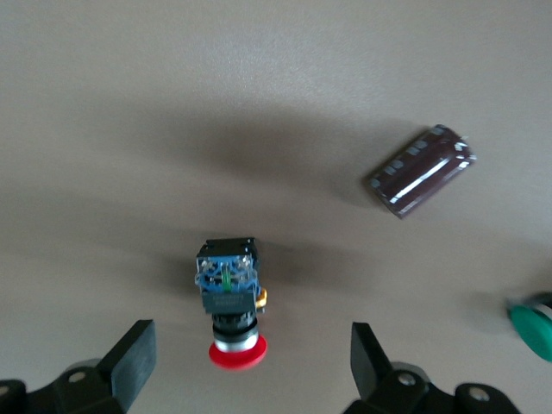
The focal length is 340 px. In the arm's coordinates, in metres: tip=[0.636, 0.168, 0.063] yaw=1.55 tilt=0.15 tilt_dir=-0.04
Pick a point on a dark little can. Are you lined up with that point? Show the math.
Dark little can: pixel (420, 170)
Spot straight below the gripper: (260, 285)
Error right in the picture ~ 0.090 m
Error up in the picture ~ 0.072 m
Picture right, in the arm's axes = (cos(yaw), sin(yaw)) = (cos(1.55), sin(1.55)) = (0.021, 1.000)
Picture up, in the arm's axes = (-sin(yaw), cos(yaw)) = (-1.000, 0.021)
Move = error right * picture right + error up * picture up = 0.090 * (0.021, 1.000) + 0.072 * (-1.000, 0.021) = (-0.070, 0.092) m
Goal = tip + move = (0.636, 0.168) + (-0.070, 0.092) = (0.566, 0.260) m
Distance to move = sqrt((-0.070)**2 + 0.092**2) = 0.116 m
Lined up (within 0.02 m)? 0.116 >= 0.02, so no
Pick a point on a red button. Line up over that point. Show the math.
Red button: pixel (228, 304)
Spot straight below the gripper: (260, 285)
Error right in the picture ~ -0.019 m
Error up in the picture ~ -0.008 m
Picture right, in the arm's axes = (cos(yaw), sin(yaw)) = (cos(1.55), sin(1.55)) = (0.021, 1.000)
Picture up, in the arm's axes = (-sin(yaw), cos(yaw)) = (-1.000, 0.021)
Move = error right * picture right + error up * picture up = -0.019 * (0.021, 1.000) + (-0.008) * (-1.000, 0.021) = (0.008, -0.019) m
Goal = tip + move = (0.636, 0.168) + (0.008, -0.019) = (0.644, 0.149) m
Distance to move = sqrt(0.008**2 + (-0.019)**2) = 0.021 m
Lined up already (within 0.02 m)? 0.021 >= 0.02, so no
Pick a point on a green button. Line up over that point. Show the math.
Green button: pixel (530, 328)
Spot straight below the gripper: (260, 285)
Error right in the picture ~ 0.179 m
Error up in the picture ~ -0.035 m
Picture right, in the arm's axes = (cos(yaw), sin(yaw)) = (cos(1.55), sin(1.55)) = (0.021, 1.000)
Picture up, in the arm's axes = (-sin(yaw), cos(yaw)) = (-1.000, 0.021)
Move = error right * picture right + error up * picture up = 0.179 * (0.021, 1.000) + (-0.035) * (-1.000, 0.021) = (0.039, 0.178) m
Goal = tip + move = (0.636, 0.168) + (0.039, 0.178) = (0.675, 0.346) m
Distance to move = sqrt(0.039**2 + 0.178**2) = 0.182 m
Lined up already (within 0.02 m)? 0.182 >= 0.02, so no
